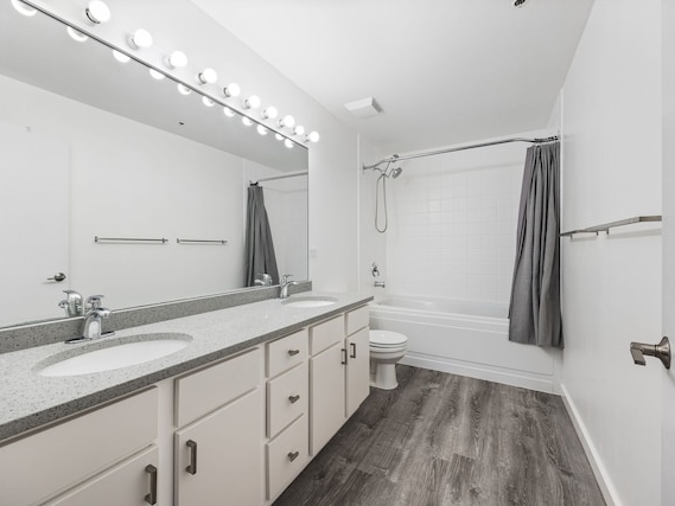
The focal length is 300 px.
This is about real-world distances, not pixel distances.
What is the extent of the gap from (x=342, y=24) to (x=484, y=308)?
301 cm

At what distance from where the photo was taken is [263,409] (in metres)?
1.19

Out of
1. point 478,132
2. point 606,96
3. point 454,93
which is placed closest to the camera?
point 606,96

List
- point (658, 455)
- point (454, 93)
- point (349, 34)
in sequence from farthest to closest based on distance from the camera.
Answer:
point (454, 93), point (349, 34), point (658, 455)

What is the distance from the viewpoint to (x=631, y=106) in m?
1.10

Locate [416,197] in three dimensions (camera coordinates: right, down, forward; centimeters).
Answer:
(100, -71, 375)

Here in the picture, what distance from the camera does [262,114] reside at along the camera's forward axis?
1927 mm

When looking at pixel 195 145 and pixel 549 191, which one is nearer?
pixel 195 145

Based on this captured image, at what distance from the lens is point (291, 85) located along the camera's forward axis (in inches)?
86.5

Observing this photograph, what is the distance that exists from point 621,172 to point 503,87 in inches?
54.9

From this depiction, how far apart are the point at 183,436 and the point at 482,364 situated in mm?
2500

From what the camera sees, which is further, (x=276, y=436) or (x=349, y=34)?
(x=349, y=34)

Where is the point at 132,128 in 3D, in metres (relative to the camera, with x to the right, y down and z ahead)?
(-0.88, -0.53, 1.27)

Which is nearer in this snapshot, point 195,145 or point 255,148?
point 195,145

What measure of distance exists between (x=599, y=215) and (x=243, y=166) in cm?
193

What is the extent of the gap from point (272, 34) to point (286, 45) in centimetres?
11

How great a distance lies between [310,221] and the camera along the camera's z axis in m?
2.37

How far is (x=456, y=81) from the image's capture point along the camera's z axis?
2160 millimetres

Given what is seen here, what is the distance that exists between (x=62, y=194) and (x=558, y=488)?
97.1 inches

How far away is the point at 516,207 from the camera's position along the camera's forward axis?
3195 millimetres

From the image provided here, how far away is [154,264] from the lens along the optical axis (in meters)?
1.36

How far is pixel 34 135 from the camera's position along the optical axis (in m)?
0.99

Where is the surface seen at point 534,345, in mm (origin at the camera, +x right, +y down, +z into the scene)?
(1607, 755, 2421)
